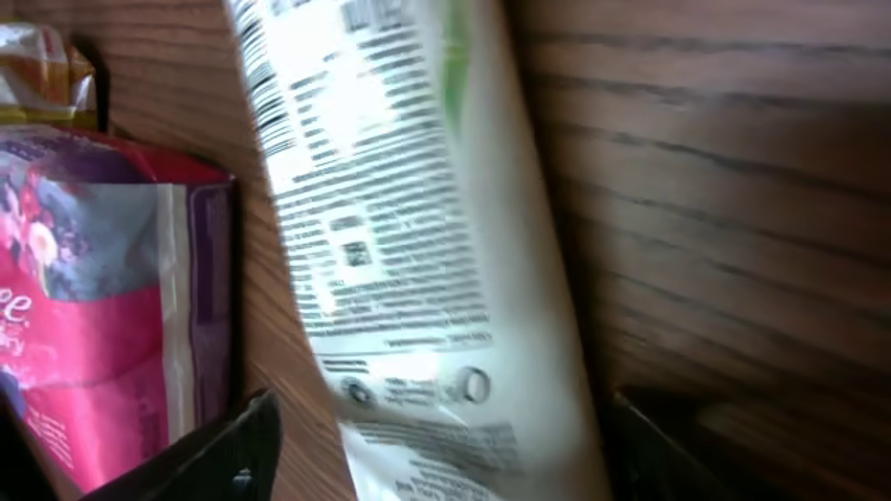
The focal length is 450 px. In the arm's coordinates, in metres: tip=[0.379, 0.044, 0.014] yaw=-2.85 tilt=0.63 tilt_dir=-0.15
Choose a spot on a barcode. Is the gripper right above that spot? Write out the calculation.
Barcode: pixel (267, 96)
Going straight down, the gripper lands at: (440, 414)
Error right in the image ≈ -0.031 m
Error up in the image ≈ 0.065 m
Image right, in the arm's axes = (cos(yaw), sin(yaw)) = (cos(-2.85), sin(-2.85)) = (-0.958, -0.287)
Image up, in the arm's axes = (-sin(yaw), cos(yaw)) = (0.287, -0.958)
Move = error right * image right + error up * image up = -0.031 * (-0.958, -0.287) + 0.065 * (0.287, -0.958) = (0.048, -0.053) m
Target = tip + move = (0.379, 0.044) + (0.048, -0.053) = (0.427, -0.009) m
Distance to move = sqrt(0.048^2 + (-0.053)^2) = 0.072 m
Lined up (within 0.02 m)? 0.072 >= 0.02, so no
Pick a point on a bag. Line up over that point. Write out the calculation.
Bag: pixel (116, 208)
Going straight down, the gripper lands at: (440, 414)
Error right in the image ≈ -0.112 m
Error up in the image ≈ 0.039 m
Image right, in the arm's axes = (cos(yaw), sin(yaw)) = (cos(-2.85), sin(-2.85)) = (-0.958, -0.287)
Image up, in the arm's axes = (-sin(yaw), cos(yaw)) = (0.287, -0.958)
Move = error right * image right + error up * image up = -0.112 * (-0.958, -0.287) + 0.039 * (0.287, -0.958) = (0.118, -0.005) m
Target = tip + move = (0.379, 0.044) + (0.118, -0.005) = (0.497, 0.039) m
Distance to move = sqrt(0.118^2 + (-0.005)^2) = 0.118 m
Lined up before moving (within 0.02 m)? 0.118 >= 0.02, so no
